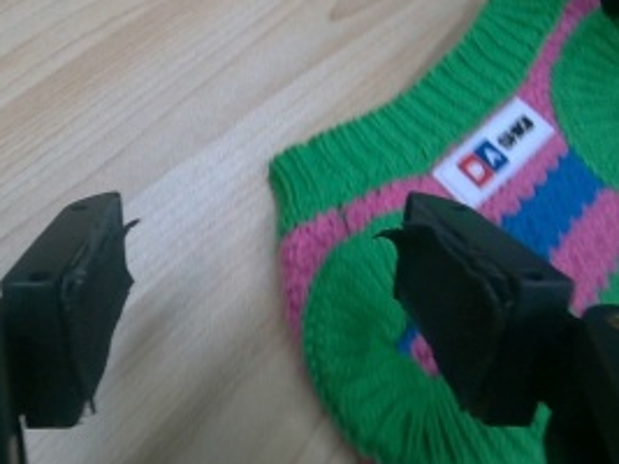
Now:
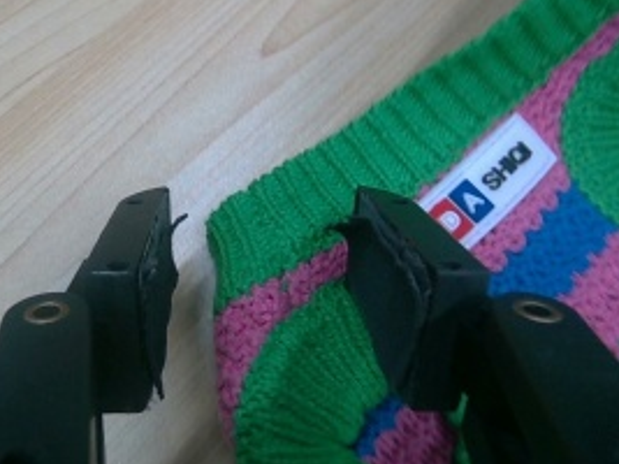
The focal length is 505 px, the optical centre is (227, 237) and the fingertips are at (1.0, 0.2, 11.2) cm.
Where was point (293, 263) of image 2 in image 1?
[349, 199]
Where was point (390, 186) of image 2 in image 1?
[425, 148]
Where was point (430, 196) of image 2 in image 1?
[458, 152]
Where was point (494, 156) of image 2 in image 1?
[505, 124]
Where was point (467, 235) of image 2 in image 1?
[489, 183]
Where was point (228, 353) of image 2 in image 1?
[296, 264]
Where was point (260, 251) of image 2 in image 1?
[322, 189]
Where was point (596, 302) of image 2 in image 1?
[587, 242]
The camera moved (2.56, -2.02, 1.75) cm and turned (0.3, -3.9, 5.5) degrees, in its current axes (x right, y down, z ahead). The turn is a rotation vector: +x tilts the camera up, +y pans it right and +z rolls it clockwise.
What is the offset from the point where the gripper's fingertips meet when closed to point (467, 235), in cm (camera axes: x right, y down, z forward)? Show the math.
Same point in image 1: (489, 183)
Lens distortion: small
With the camera's turn undone = (489, 183) rotated by (-0.3, 3.9, -5.5) degrees = (527, 156)
Disparity in y = 156 - 235 = -79 px
Pixels from centre = 156 - 237 = -81 px
Depth = (focal length * move down - pixels from centre * move ahead) / disparity = (505 * (-2.02) - (-81) * 1.75) / (-79) = (-1020.1 - (-141.75)) / (-79) = -878.35 / (-79) = 11.1 cm
Right of the camera = (x - centre x) * depth / focal length = (467 - 227) * 11.1 / 505 = 5.3 cm
Down from the camera = (y - centre y) * depth / focal length = (235 - 237) * 11.1 / 505 = 0.0 cm
From the fingertips = (right, down, depth) - fingertips = (5.3, 0.0, 11.1) - (1.0, 0.2, 11.2) = (4.3, -0.2, -0.1) cm
Would closing now pinch that exact spot? maybe
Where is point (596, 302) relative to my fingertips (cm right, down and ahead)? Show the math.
Same point in image 1: (587, 242)
Lens distortion: small
With the camera's turn undone = (587, 242) rotated by (-0.3, 3.9, -5.5) degrees = (640, 207)
Disparity in y = 207 - 302 = -95 px
Pixels from centre = 207 - 237 = -30 px
Depth = (focal length * move down - pixels from centre * move ahead) / disparity = (505 * (-2.02) - (-30) * 1.75) / (-95) = (-1020.1 - (-52.5)) / (-95) = -967.6 / (-95) = 10.2 cm
Right of the camera = (x - centre x) * depth / focal length = (596 - 227) * 10.2 / 505 = 7.5 cm
Down from the camera = (y - centre y) * depth / focal length = (302 - 237) * 10.2 / 505 = 1.3 cm
From the fingertips = (right, down, depth) - fingertips = (7.5, 1.3, 10.2) - (1.0, 0.2, 11.2) = (6.5, 1.1, -1.0) cm
Would closing now pinch that exact spot? no
